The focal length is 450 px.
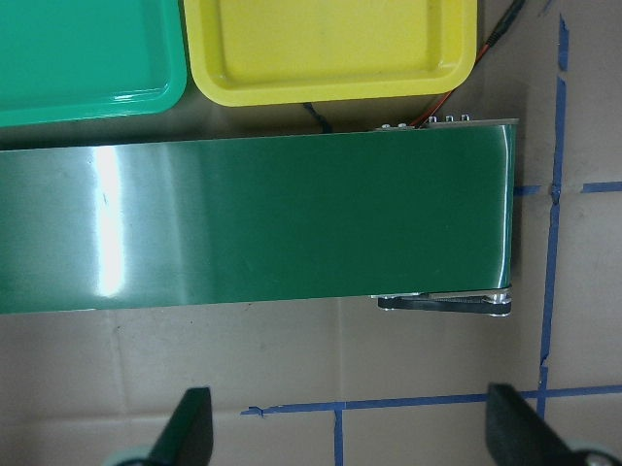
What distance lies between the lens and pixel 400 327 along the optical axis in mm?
505

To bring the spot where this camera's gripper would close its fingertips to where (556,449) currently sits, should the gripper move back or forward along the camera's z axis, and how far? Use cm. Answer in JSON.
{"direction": "back", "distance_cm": 4.9}

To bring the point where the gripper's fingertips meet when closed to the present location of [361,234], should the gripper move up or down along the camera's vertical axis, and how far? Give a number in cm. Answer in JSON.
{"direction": "up", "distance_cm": 5.6}

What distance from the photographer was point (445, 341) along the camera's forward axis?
1.675 ft

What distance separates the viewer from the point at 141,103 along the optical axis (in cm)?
41.8

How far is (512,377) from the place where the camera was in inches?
20.56

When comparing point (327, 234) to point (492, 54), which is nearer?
point (327, 234)

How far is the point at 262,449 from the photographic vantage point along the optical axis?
533mm

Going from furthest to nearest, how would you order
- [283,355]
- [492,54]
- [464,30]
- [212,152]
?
[283,355], [492,54], [464,30], [212,152]

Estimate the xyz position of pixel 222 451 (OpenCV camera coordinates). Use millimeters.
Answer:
(-112, 264, 532)

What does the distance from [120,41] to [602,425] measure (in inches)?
27.11

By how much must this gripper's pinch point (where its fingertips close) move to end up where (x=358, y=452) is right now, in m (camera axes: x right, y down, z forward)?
(0.039, 0.207, 0.378)

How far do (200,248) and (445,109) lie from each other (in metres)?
0.278

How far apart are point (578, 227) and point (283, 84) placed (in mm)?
349

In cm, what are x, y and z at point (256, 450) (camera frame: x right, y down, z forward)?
(-7.2, 26.3, 53.3)

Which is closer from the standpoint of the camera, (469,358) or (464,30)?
(464,30)

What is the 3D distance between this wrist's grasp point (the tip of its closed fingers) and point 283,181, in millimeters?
259

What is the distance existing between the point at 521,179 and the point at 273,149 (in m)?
0.268

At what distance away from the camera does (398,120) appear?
0.457 metres

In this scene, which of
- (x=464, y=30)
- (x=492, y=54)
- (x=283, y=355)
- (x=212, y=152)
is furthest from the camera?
(x=283, y=355)

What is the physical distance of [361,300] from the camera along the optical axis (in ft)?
1.631

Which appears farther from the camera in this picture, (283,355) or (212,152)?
(283,355)

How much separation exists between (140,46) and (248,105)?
122mm

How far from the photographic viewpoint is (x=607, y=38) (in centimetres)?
44.7

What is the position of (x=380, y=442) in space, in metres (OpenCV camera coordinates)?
(0.076, 0.254, 0.535)

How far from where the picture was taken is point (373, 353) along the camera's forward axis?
1.677 feet
